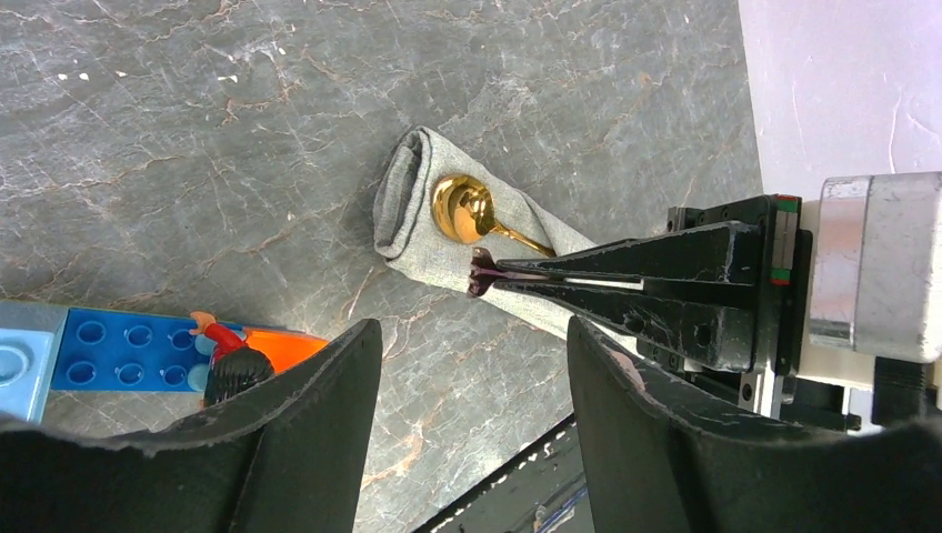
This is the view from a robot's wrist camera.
Operator: What about the cloth at column 430, row 258, within 6 cm of the jaw tips? Yes or no?
Robot: no
Operator: Is the gripper's aim off the spoon by no more than 3 cm? Yes or no?
Robot: no
Operator: If the gripper moves 20 cm in the direction it points, is it still short of the spoon, or not? Yes or no?
Robot: no
